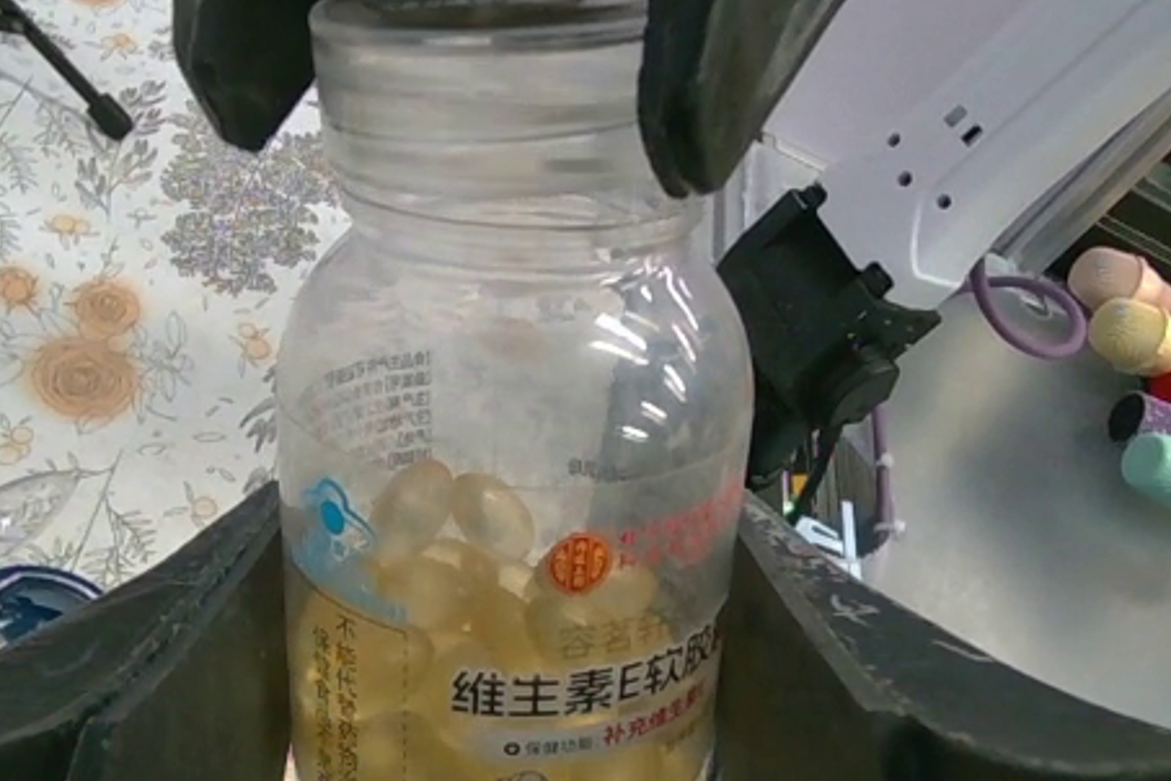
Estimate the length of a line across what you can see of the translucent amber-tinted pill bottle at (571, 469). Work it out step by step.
Physical span: about 4.7 cm
Opposite edges: (277, 469), (743, 469)
Span in the image = 743 - 277 = 466 px
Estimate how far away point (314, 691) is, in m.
0.117
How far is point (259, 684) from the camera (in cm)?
11.6
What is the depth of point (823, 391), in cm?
48.6
